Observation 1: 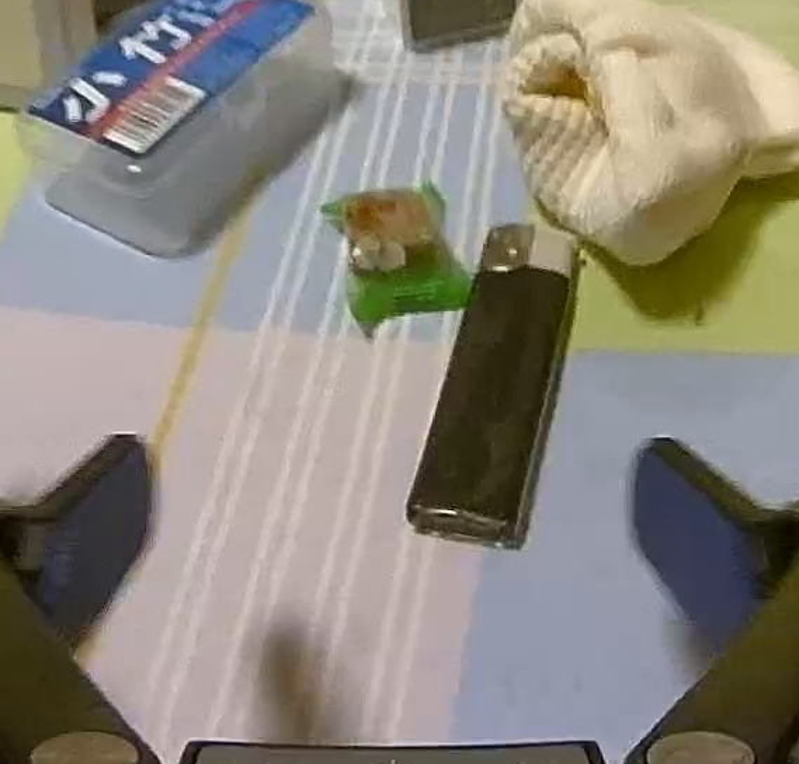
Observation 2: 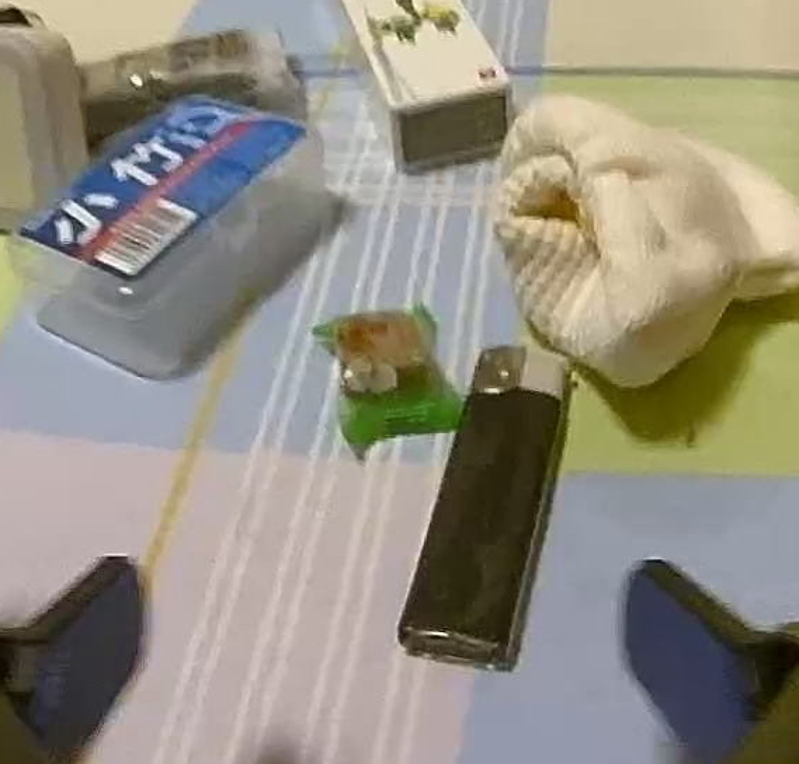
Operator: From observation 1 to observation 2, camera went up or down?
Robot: up
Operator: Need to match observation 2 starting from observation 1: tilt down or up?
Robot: up
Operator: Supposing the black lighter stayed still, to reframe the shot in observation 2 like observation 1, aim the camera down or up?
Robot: down
